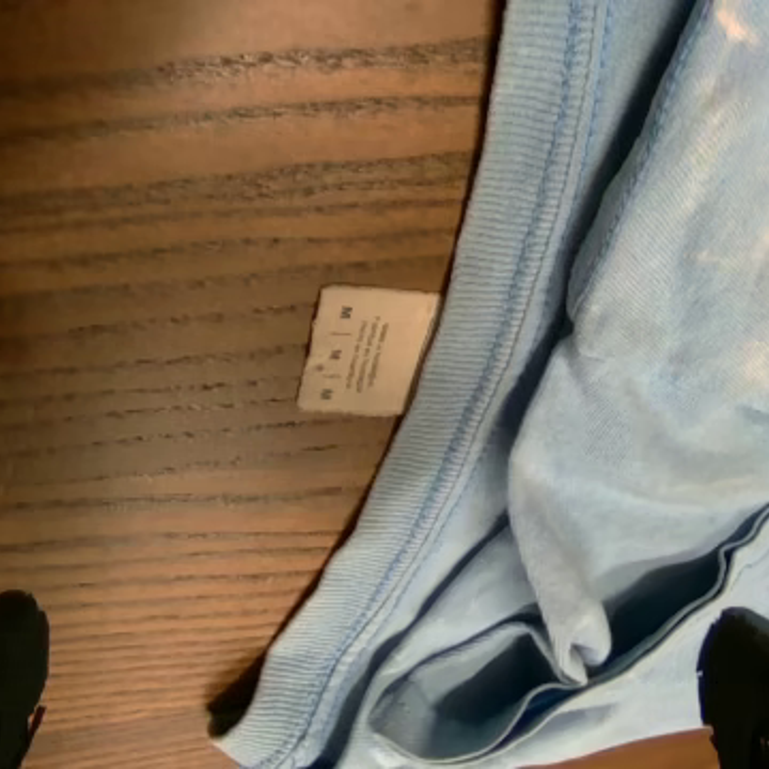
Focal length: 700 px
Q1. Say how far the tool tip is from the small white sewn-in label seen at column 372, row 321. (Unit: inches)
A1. 2.3 inches

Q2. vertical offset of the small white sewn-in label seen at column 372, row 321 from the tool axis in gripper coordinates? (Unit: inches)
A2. 1.0 inches up

